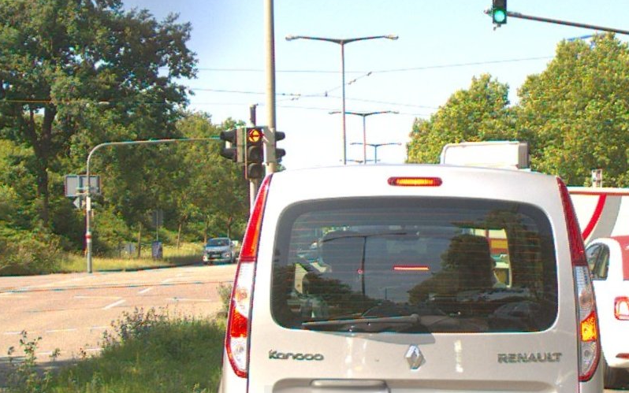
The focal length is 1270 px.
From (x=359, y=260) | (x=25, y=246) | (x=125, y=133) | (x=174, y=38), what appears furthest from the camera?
(x=174, y=38)

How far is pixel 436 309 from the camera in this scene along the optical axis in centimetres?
530

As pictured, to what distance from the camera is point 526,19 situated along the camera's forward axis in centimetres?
2419

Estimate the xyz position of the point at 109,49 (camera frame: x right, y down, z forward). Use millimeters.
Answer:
(-11163, -7641, 70254)

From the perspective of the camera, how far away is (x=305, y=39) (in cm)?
5999

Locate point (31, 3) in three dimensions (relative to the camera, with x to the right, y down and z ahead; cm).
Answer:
(-1540, -1004, 7069)

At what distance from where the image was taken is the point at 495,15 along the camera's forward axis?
23.8 metres

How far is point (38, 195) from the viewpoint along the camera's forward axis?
74404 mm

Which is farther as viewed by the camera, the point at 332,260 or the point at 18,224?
the point at 18,224

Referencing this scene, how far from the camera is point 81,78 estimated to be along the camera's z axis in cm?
6947

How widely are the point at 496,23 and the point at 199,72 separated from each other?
5286 cm

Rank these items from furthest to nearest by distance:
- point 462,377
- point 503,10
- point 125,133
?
point 125,133 > point 503,10 > point 462,377

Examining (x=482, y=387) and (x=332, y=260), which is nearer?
(x=482, y=387)

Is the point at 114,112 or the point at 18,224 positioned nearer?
the point at 18,224

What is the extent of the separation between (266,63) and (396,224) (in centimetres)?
1674

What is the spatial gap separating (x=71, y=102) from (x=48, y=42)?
397 cm

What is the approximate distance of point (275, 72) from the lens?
24.1 meters

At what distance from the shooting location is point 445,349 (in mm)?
5297

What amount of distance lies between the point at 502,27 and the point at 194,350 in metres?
12.4

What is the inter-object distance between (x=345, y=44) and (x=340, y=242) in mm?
53495

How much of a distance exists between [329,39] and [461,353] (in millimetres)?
55338

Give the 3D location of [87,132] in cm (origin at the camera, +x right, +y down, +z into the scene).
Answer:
(-1185, -316, 6732)

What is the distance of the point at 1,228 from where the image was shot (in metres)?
57.6
